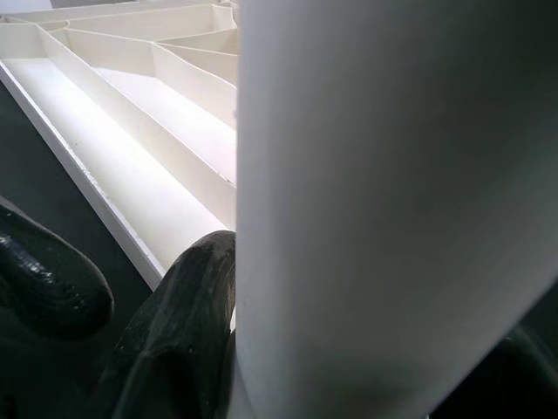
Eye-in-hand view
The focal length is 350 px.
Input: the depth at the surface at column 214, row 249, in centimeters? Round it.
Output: 8
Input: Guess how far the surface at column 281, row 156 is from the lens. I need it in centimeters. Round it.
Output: 5
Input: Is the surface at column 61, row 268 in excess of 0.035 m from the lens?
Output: Yes.
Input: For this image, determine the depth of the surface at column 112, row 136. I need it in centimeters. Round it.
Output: 20
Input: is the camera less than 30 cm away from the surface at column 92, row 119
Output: Yes.
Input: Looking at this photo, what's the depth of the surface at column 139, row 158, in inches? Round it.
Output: 7
